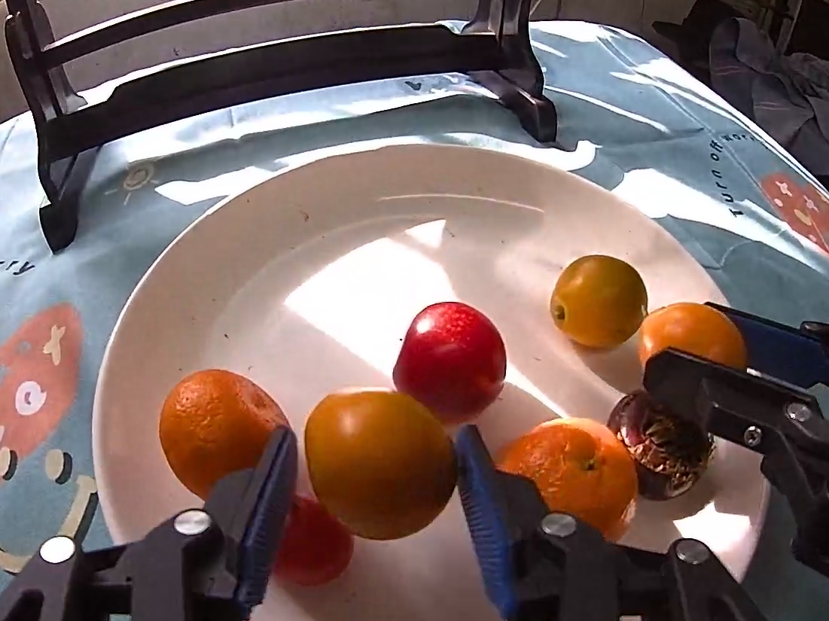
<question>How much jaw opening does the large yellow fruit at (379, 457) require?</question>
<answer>Close to 3.5 cm.</answer>
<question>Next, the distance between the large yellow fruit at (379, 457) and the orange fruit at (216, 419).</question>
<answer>Around 5.0 cm, point to point.</answer>
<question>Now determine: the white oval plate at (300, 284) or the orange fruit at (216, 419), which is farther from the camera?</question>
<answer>The white oval plate, it's more distant.</answer>
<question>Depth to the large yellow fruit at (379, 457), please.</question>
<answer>About 10.0 cm from the camera.</answer>
